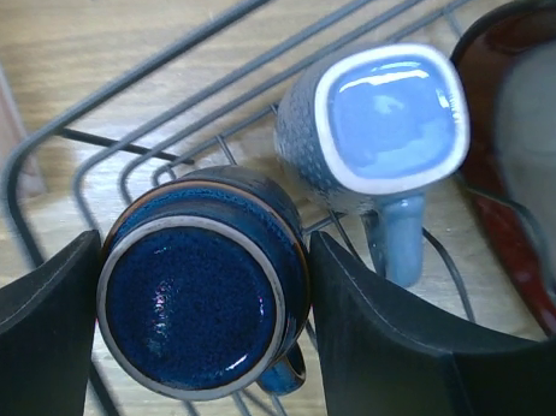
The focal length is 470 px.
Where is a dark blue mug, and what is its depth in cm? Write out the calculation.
Pixel: (203, 284)
Endpoints: (99, 283), (308, 283)
Apparent size = 308 - 99 = 209 px
Real size ≈ 5.7 cm
Depth = focal length × real size / apparent size = 470 × 5.7 / 209 = 12.8 cm
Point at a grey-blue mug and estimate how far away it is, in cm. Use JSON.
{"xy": [372, 128], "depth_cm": 13.8}
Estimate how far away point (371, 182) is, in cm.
14.0
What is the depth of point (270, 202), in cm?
13.5
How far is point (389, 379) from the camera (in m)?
0.07
